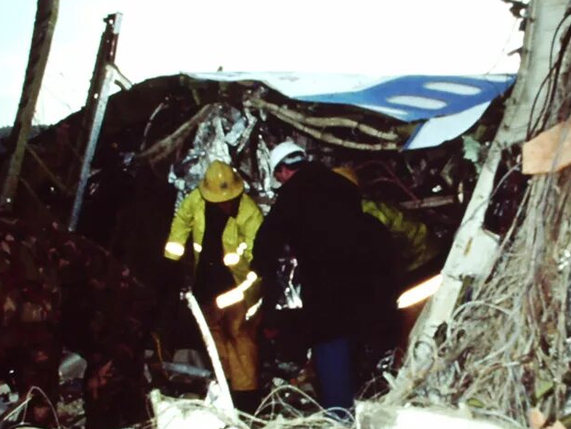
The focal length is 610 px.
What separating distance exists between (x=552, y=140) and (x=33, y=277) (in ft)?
12.4

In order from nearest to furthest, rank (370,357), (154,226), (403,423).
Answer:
(403,423), (370,357), (154,226)

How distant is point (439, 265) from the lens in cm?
563

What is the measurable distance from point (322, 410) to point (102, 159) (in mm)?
4280

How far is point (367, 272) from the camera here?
4.55 meters

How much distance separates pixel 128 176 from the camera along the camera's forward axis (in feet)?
22.5

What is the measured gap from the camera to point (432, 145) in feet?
17.7

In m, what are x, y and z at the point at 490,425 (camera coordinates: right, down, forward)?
(1.06, 1.09, 2.99)

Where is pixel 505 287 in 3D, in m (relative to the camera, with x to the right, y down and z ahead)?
(1.53, 0.51, 4.10)

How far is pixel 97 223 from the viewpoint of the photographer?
6.87m

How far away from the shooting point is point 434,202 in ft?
19.1

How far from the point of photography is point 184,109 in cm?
663

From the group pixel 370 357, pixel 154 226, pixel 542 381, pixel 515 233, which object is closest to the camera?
pixel 542 381

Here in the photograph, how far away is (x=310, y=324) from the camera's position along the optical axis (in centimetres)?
452

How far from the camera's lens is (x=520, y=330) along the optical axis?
3.82 meters

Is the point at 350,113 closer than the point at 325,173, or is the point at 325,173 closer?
the point at 325,173

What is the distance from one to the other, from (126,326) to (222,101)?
8.34ft

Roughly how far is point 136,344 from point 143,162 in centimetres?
234

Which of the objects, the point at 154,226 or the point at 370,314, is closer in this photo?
the point at 370,314

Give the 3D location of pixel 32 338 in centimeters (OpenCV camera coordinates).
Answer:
(-171, 86, 438)

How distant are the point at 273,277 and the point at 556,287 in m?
2.10

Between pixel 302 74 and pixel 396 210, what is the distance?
108 inches
